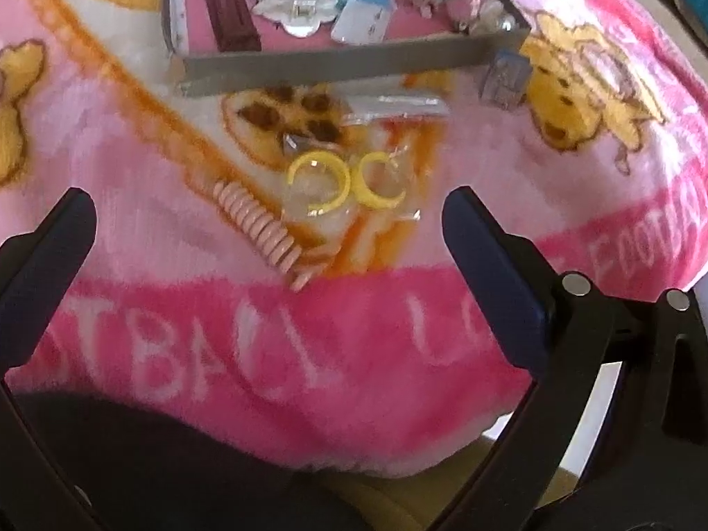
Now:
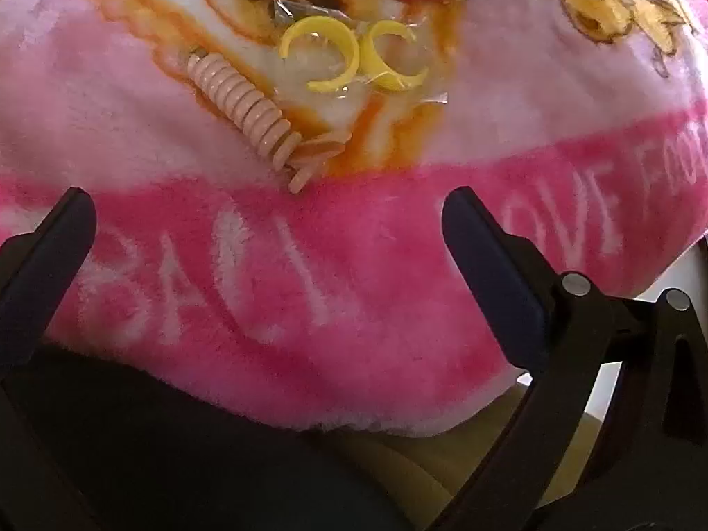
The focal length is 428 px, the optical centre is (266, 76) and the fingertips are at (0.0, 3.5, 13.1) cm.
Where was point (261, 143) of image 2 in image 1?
[271, 254]
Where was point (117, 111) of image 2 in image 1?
[155, 221]
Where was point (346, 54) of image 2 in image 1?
[339, 181]
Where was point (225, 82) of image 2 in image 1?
[243, 206]
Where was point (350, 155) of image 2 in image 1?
[339, 262]
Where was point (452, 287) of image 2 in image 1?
[418, 360]
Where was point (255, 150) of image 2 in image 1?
[266, 258]
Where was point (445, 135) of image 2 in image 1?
[416, 244]
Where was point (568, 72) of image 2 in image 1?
[531, 182]
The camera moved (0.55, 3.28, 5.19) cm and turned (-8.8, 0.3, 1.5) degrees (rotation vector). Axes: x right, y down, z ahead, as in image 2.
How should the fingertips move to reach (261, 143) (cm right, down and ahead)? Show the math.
Match in image 1: (271, 254)
Lens distortion: too large to triangulate
Depth: about 17.3 cm
Right of the camera = (x - centre x) * depth / focal length = (261 - 266) * 17.3 / 428 = -0.2 cm
Down from the camera = (y - centre y) * depth / focal length = (143 - 76) * 17.3 / 428 = 2.7 cm
From the fingertips = (right, down, depth) - fingertips = (-0.2, 2.7, 17.3) - (0.0, 3.5, 13.1) = (-0.2, -0.8, 4.2) cm
Between the fingers? no
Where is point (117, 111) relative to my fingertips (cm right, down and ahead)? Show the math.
Match in image 1: (155, 221)
Lens distortion: small
With the camera's turn undone = (155, 221) rotated by (8.8, -0.3, -1.5) degrees = (160, 154)
Parallax in x = 160 - 117 = 43 px
Pixels from centre = 160 - 266 = -106 px
Depth = (focal length * move right - pixels from centre * move ahead) / parallax = (428 * 0.55 - (-106) * 5.19) / 43 = (235.4 - (-550.14)) / 43 = 785.54 / 43 = 18.3 cm
Right of the camera: about -6.7 cm
Down from the camera: about 1.6 cm
From the fingertips = (right, down, depth) - fingertips = (-6.7, 1.6, 18.3) - (0.0, 3.5, 13.1) = (-6.7, -1.9, 5.2) cm
Between the fingers? no
